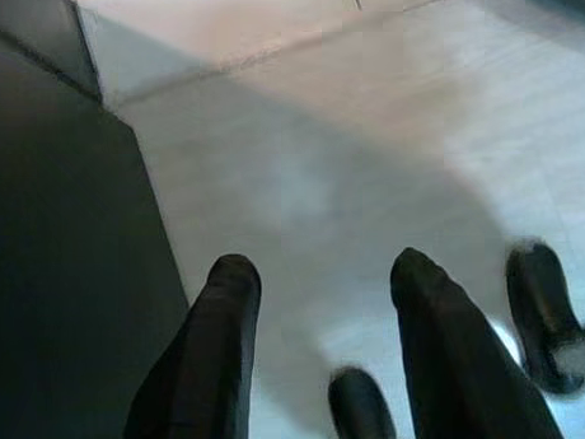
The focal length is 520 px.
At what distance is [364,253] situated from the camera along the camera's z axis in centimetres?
65.4

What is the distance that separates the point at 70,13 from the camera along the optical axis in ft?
1.953

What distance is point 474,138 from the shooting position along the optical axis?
65.2 cm

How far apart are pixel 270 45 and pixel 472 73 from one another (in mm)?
262

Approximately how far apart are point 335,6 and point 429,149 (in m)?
0.223

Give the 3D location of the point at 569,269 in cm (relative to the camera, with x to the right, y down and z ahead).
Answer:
(33.8, 6.1, 63.6)

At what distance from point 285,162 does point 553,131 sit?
33.6cm

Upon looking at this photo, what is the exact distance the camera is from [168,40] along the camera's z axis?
690 mm

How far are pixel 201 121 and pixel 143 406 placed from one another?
2.110 ft

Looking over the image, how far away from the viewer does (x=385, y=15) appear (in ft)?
2.200

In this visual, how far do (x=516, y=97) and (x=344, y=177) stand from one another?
239 millimetres

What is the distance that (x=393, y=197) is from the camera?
65.6 centimetres

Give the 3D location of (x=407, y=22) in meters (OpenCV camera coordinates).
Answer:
(0.149, -0.255, 0.668)

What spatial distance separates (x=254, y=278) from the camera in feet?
0.306

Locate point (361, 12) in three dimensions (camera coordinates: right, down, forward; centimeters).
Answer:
(9.0, -26.9, 67.1)

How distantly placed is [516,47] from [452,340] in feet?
2.226

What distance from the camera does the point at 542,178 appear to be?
64.3cm

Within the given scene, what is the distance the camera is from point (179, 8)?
2.272ft
